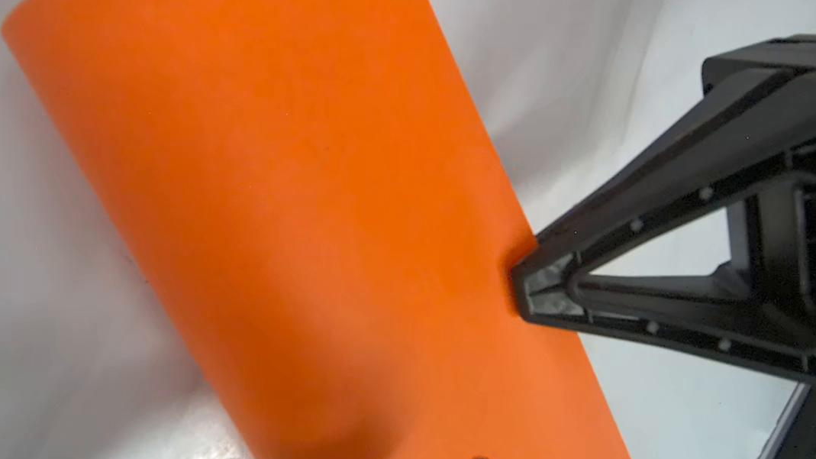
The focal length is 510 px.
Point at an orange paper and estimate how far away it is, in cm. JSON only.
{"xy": [236, 58], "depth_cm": 10.1}
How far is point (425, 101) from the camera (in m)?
0.122
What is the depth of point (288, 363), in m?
0.110
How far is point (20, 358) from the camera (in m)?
0.107
